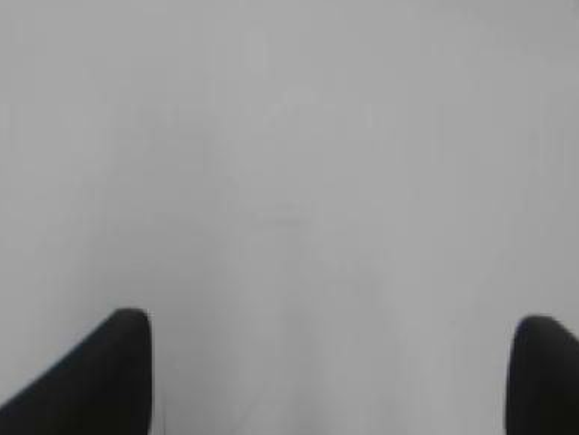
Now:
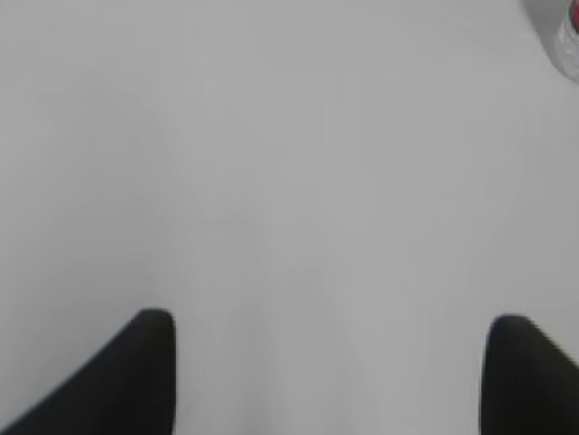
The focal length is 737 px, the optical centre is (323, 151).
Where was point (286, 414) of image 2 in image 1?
[349, 410]
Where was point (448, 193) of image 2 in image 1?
[509, 189]
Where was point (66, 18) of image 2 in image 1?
[128, 22]
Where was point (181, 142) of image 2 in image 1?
[240, 140]
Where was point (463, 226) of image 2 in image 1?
[525, 223]
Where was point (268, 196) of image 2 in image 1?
[327, 193]
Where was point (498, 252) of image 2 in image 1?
[562, 248]
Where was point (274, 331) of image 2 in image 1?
[335, 327]
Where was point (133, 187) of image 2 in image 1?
[194, 185]
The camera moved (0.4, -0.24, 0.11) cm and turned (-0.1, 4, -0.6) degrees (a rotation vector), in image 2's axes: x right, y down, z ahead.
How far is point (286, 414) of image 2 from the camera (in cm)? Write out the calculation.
Same point in image 1: (349, 410)
Lens distortion: small
Corrected for the turn = (349, 410) rotated by (0.1, -4, 0.6) degrees = (295, 409)
Parallax in x = 295 − 286 = 9 px, too small to triangulate
Depth by eye ≈ 32.8 cm
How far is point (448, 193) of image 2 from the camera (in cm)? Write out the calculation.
Same point in image 1: (509, 189)
Lens distortion: small
Corrected for the turn = (509, 189) rotated by (0.1, -4, 0.6) degrees = (455, 189)
Parallax in x = 455 − 448 = 7 px, too small to triangulate
Depth by eye ≈ 42.1 cm
